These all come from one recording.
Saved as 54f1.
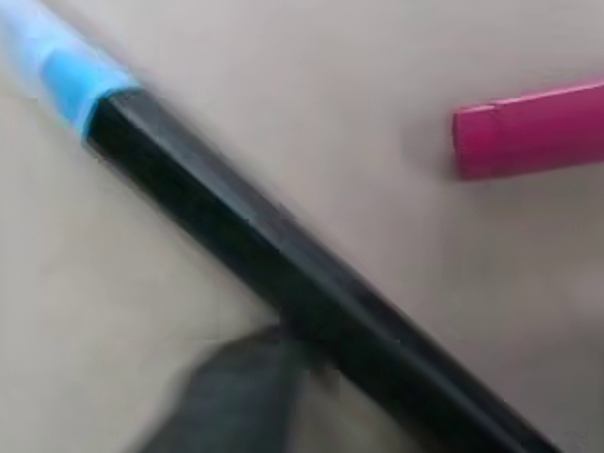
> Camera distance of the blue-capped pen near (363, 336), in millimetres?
93 millimeters
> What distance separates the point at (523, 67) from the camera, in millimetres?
106 millimeters
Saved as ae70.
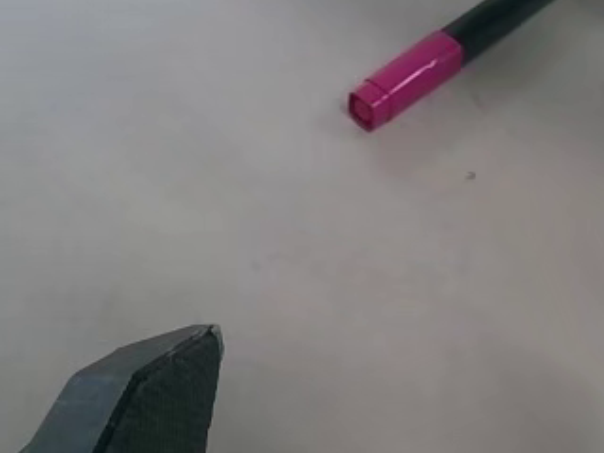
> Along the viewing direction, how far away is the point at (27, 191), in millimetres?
161 millimeters
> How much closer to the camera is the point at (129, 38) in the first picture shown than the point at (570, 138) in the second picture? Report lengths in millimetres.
56 millimeters
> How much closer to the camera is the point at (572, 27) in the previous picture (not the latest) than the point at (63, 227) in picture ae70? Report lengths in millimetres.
50 millimeters
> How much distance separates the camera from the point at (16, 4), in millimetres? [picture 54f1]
116 millimeters
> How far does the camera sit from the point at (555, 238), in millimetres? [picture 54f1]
99 millimeters
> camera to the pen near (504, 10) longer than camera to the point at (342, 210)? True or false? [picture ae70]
True
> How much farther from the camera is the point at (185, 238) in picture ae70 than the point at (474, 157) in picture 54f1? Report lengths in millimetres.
55 millimeters
